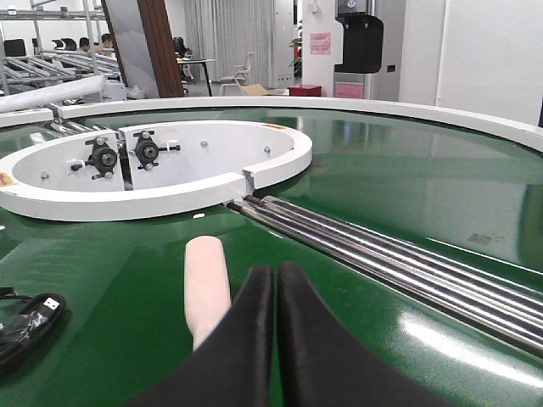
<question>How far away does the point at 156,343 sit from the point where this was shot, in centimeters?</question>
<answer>That's 37.5 cm.</answer>
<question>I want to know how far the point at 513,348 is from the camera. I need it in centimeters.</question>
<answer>Estimated at 35.0 cm.</answer>
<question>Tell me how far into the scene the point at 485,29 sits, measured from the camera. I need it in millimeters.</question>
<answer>About 3074 mm from the camera.</answer>
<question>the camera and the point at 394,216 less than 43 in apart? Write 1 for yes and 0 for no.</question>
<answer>1</answer>
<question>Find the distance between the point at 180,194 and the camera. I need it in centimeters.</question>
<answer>The camera is 63.1 cm from the point at 180,194.</answer>
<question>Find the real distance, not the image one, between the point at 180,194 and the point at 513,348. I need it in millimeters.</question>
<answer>About 457 mm, straight-line.</answer>
